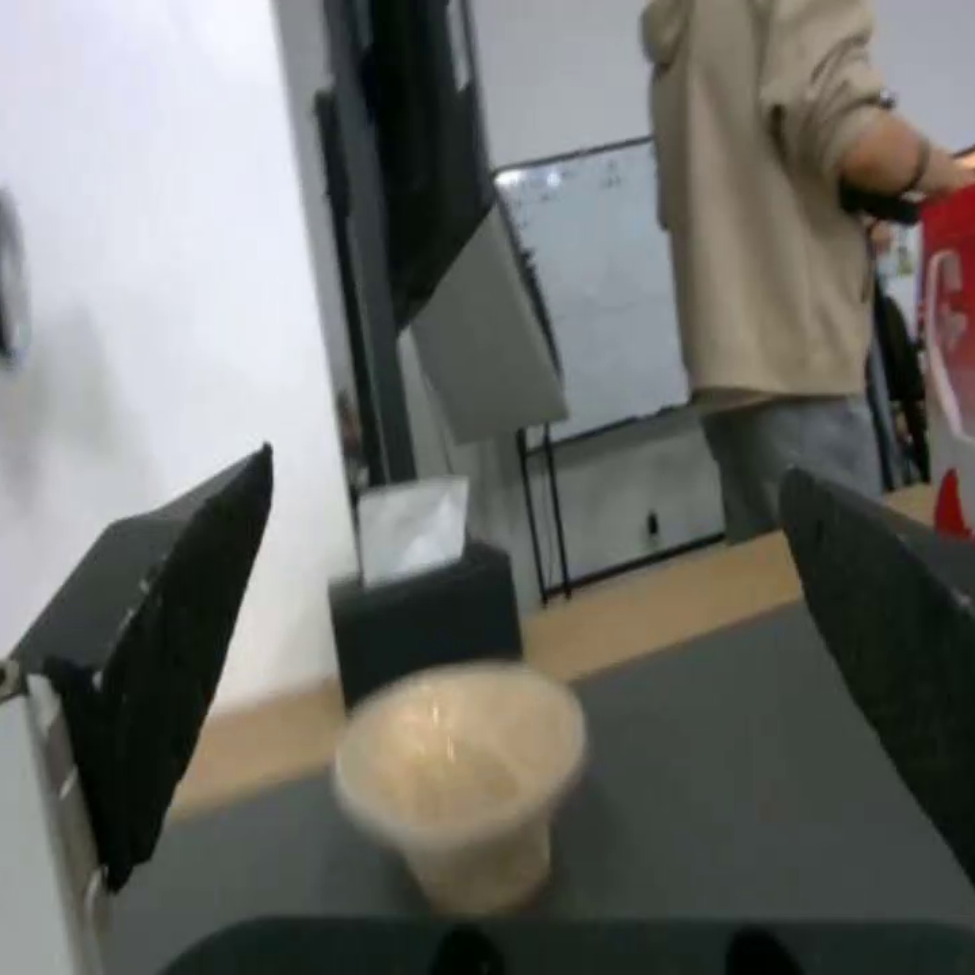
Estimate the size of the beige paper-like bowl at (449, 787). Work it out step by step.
Actual size ≈ 15.5 cm
Edges: (417, 883), (492, 661)
Apparent size = sqrt((492 - 417)^2 + (883 - 661)^2) = 234 px
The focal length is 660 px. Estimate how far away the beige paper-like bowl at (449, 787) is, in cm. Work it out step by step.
Distance = focal length * actual size / apparent size = 660 * 15.5 / 234 = 43.7 cm
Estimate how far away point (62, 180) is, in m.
0.77
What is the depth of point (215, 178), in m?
0.80
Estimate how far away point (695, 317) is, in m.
1.33
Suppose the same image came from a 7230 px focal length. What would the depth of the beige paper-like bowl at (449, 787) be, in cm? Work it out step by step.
Distance = focal length * actual size / apparent size = 7230 * 15.5 / 234 = 478.9 cm
